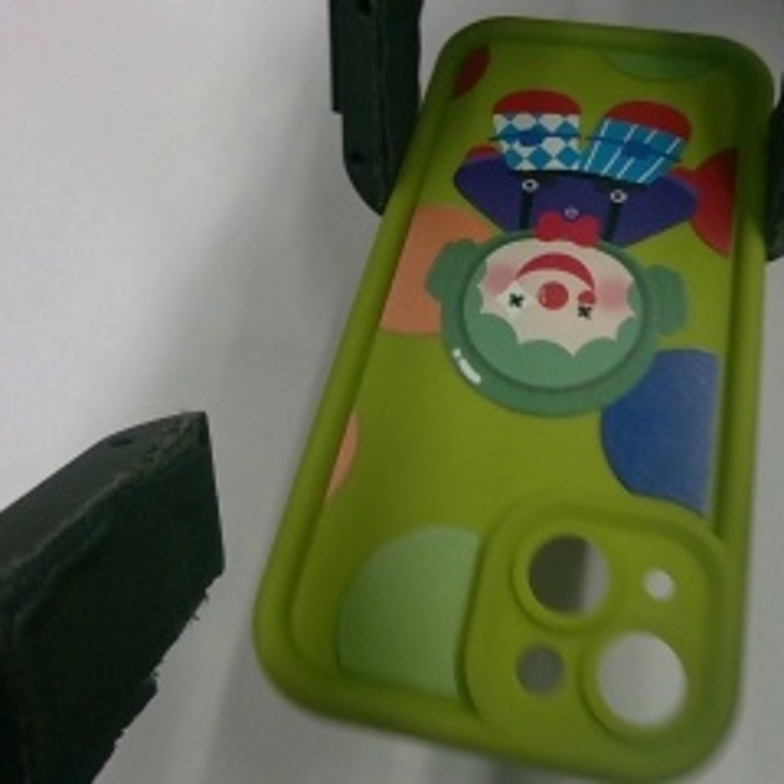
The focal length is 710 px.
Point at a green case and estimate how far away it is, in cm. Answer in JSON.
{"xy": [501, 609], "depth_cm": 10.7}
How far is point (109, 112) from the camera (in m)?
0.241
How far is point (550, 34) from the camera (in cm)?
15.5
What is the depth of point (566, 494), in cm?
11.3
